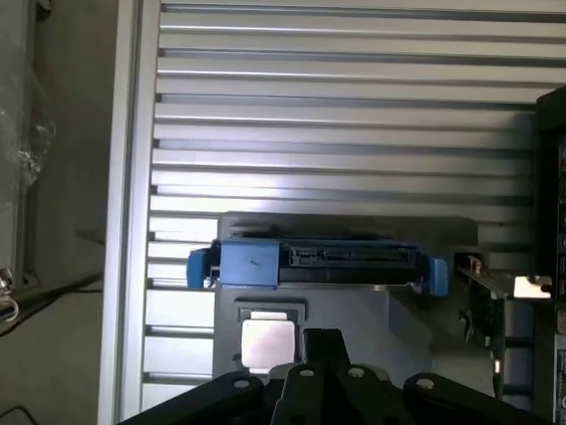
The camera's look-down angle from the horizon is 87°.
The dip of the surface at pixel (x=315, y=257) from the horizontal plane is 15°.
